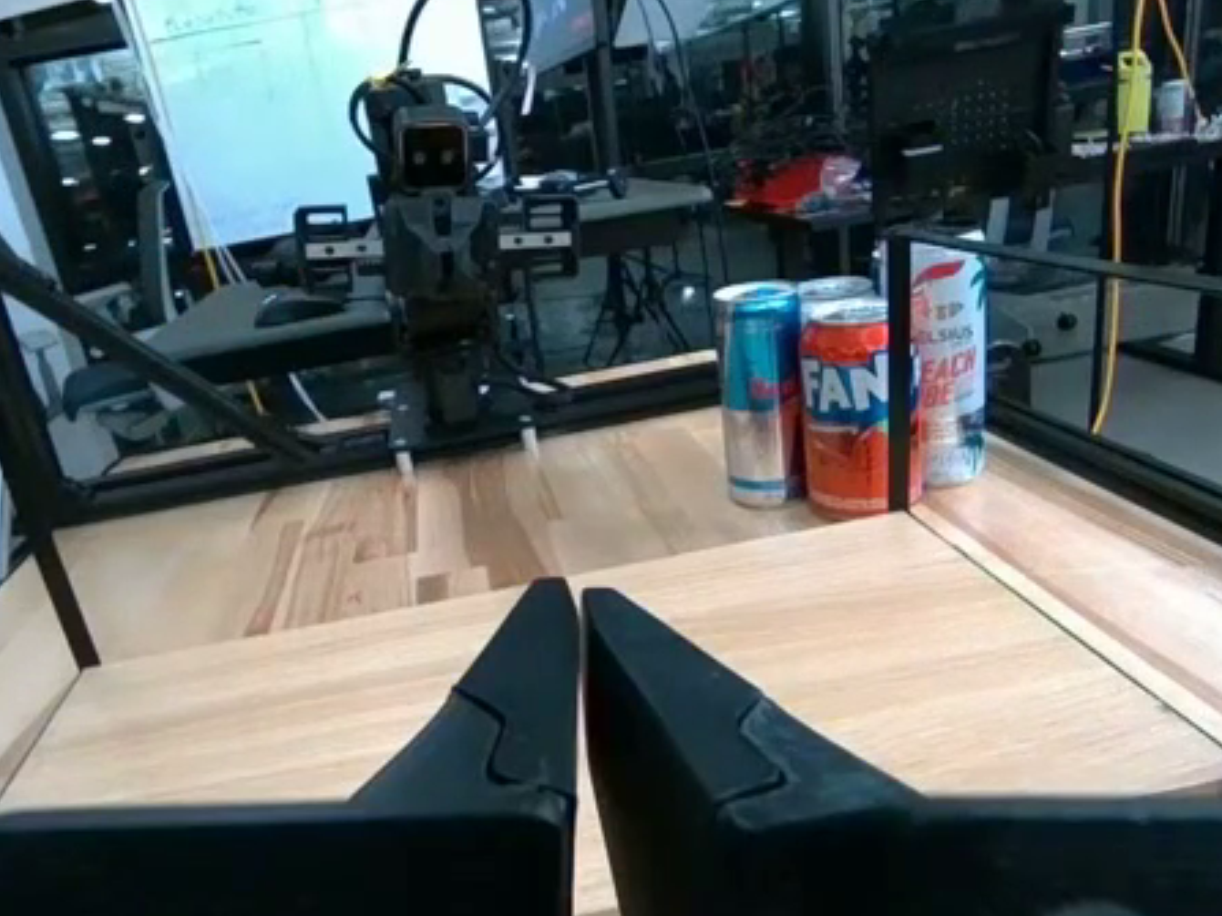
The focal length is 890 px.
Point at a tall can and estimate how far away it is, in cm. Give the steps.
Pixel: (753, 304)
Opposite edges: (755, 286), (769, 507)
Apparent size = √((769 − 755)² + (507 − 286)²) = 221 px
True size ≈ 14.0 cm
Depth = focal length × true size ÷ apparent size = 890 × 14.0 ÷ 221 = 56.4 cm
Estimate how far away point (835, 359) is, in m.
0.500
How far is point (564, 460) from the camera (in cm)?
71.3
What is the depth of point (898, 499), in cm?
51.0
